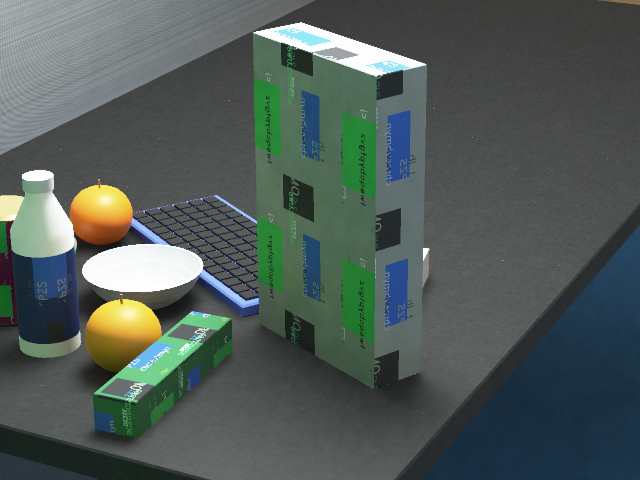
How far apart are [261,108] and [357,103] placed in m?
0.153

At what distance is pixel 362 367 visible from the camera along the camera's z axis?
5.057 ft

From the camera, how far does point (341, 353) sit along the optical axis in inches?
61.57

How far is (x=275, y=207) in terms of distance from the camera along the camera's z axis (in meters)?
1.595

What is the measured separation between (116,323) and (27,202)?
147 mm

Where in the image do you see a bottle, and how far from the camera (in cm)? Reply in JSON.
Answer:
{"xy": [44, 271], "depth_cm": 156.7}

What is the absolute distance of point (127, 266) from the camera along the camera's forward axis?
1763 millimetres

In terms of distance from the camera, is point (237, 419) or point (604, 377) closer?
point (237, 419)

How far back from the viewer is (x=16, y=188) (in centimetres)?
204.0

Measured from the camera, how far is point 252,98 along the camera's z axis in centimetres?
238.1

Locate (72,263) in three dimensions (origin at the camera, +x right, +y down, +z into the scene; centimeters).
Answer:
(-24.2, 2.3, 158.7)

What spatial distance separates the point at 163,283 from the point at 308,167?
0.968 ft

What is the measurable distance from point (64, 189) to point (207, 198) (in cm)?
20.1

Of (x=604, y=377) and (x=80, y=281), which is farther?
(x=604, y=377)

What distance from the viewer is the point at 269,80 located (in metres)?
1.550

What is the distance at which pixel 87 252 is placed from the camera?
184.8 cm

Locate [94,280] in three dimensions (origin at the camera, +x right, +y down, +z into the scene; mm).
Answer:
(-239, 43, 1722)

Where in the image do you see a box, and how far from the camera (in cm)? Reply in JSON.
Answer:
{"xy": [162, 375], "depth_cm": 148.5}

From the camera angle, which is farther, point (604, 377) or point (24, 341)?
point (604, 377)
